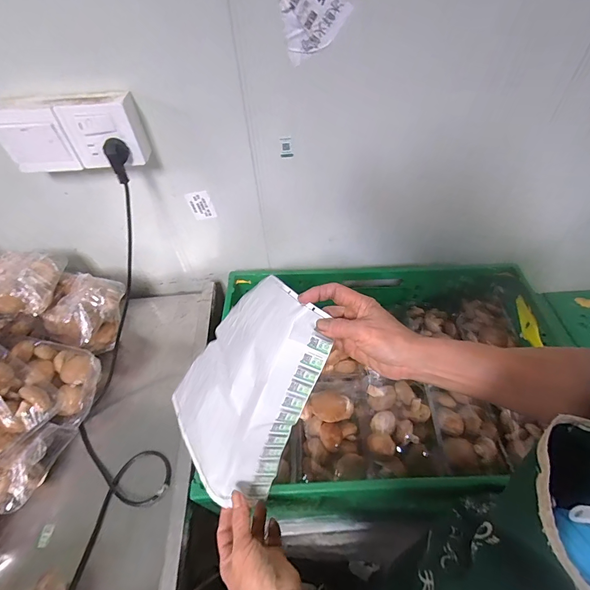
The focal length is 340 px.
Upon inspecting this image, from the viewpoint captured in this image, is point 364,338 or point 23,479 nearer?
point 364,338

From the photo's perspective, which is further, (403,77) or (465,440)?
(465,440)

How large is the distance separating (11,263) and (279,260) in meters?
0.450

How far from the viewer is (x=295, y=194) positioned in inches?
23.23

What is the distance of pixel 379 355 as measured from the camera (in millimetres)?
348

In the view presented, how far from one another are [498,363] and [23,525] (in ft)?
2.186

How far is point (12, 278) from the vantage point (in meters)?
0.541

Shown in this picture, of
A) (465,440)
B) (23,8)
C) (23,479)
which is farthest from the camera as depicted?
(465,440)

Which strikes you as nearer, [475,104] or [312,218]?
[475,104]

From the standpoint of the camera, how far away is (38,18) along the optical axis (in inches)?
15.76

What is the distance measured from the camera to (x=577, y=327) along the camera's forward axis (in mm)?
804

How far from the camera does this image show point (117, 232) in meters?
0.613

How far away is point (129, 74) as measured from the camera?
0.439 m

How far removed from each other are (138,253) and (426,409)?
1.988 feet

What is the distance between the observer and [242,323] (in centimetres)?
51.8

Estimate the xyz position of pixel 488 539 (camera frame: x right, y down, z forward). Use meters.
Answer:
(0.153, 0.191, 0.274)

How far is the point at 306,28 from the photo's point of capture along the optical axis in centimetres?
39.9

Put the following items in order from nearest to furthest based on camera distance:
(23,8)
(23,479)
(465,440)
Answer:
(23,8) → (23,479) → (465,440)

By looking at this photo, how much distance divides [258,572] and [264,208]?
499 millimetres

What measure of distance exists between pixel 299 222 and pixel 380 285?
22.3 centimetres

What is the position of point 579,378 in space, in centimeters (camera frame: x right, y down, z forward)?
(27.3, 7.9, 32.0)

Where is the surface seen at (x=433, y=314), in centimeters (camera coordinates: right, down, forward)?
(30.2, 4.0, 72.6)

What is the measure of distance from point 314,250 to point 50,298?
0.471 m
